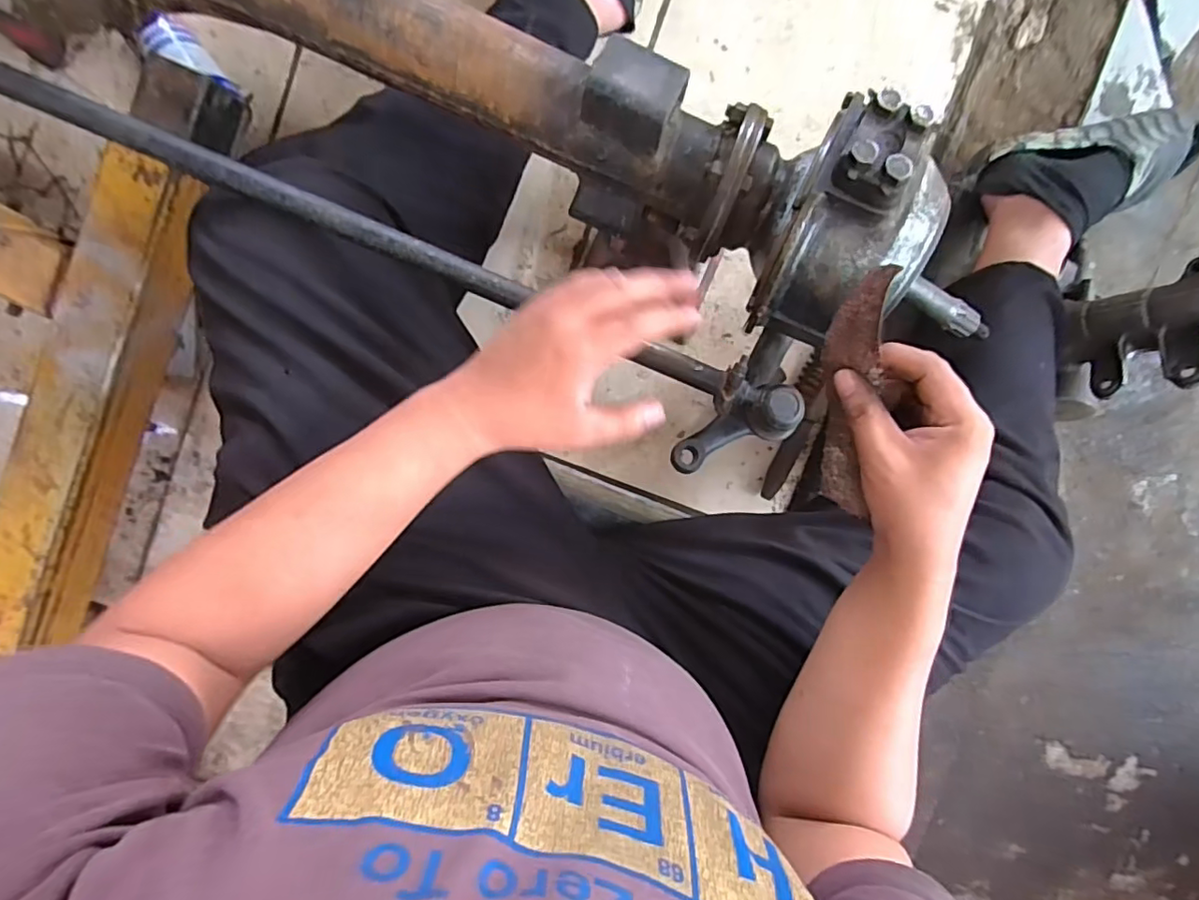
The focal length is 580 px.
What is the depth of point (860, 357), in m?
0.379
